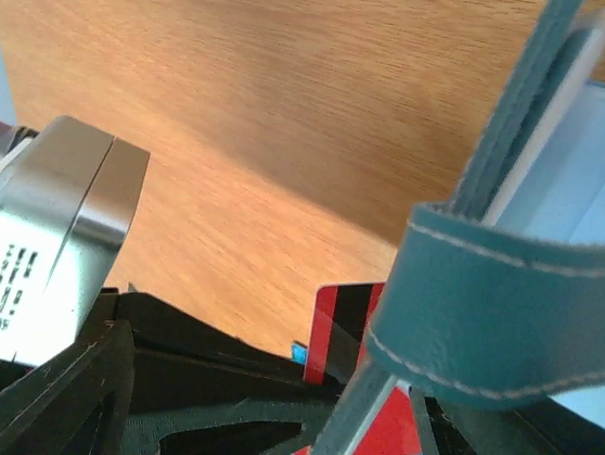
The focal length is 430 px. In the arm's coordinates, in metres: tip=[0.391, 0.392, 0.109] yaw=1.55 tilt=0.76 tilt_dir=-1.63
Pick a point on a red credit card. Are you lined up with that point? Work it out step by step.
Red credit card: pixel (343, 311)
Where the gripper would land, going straight down: (446, 207)
Error right in the picture ≈ -0.005 m
Error up in the picture ≈ -0.016 m
Picture right, in the arm's axes = (cos(yaw), sin(yaw)) = (cos(1.55), sin(1.55)) = (0.021, 1.000)
Picture up, in the arm's axes = (-sin(yaw), cos(yaw)) = (-1.000, 0.021)
Move = error right × picture right + error up × picture up = -0.005 × (0.021, 1.000) + (-0.016) × (-1.000, 0.021) = (0.016, -0.005) m
Goal = tip + move = (0.391, 0.392) + (0.016, -0.005) = (0.407, 0.387) m
Distance to move = √(0.016² + (-0.005)²) = 0.017 m
Lined up (within 0.02 m)? 0.017 < 0.02, so yes
